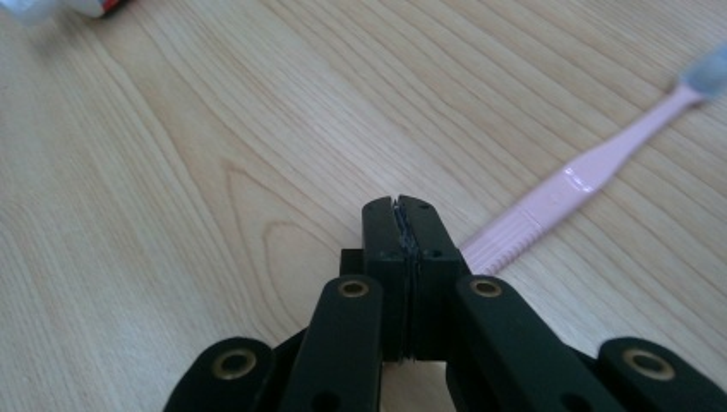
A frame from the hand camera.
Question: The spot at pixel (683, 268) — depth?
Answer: 10.7 centimeters

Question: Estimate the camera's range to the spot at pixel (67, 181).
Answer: 14.2 centimeters

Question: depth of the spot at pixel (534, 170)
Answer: 12.4 centimeters

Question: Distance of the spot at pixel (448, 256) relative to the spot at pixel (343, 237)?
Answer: 5.2 centimeters

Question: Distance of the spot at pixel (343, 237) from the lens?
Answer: 12.2 centimeters

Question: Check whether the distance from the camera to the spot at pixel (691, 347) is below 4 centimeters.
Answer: no

